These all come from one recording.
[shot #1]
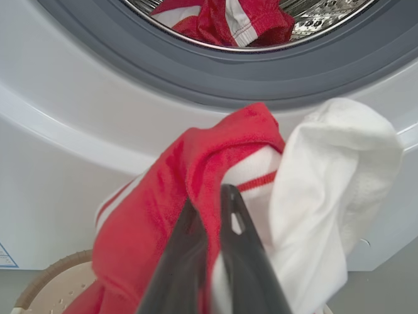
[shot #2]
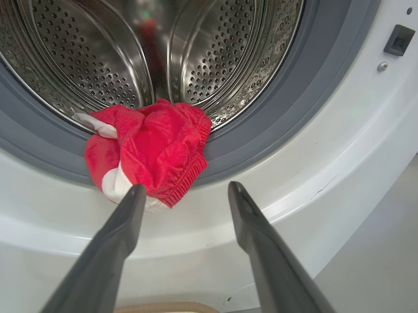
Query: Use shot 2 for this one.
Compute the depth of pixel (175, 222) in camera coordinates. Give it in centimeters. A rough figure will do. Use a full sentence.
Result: The range from the camera to pixel (175, 222) is 22 cm.
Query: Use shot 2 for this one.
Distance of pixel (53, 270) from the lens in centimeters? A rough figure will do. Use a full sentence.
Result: The camera sees pixel (53, 270) at a depth of 20 cm.
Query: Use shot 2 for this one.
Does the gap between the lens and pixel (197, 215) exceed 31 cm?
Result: no
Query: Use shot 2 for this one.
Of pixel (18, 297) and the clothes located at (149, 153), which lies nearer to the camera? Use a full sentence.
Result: From the camera's viewpoint, the closer of pixel (18, 297) and the clothes located at (149, 153) is the clothes located at (149, 153).
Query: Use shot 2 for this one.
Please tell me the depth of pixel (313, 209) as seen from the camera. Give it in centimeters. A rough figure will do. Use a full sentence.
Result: Pixel (313, 209) sits 24 cm from the camera.
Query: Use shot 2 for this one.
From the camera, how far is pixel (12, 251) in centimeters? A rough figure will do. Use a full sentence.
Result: Pixel (12, 251) has a depth from the camera of 17 cm.
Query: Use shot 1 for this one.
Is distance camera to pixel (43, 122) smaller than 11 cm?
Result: no
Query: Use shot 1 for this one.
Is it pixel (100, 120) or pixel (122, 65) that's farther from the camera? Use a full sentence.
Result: Of pixel (100, 120) and pixel (122, 65), the one sitting further away is pixel (100, 120).
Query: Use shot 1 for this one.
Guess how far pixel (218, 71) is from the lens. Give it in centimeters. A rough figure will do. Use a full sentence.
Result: The depth of pixel (218, 71) is 23 cm.
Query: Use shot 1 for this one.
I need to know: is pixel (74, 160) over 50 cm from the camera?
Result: no
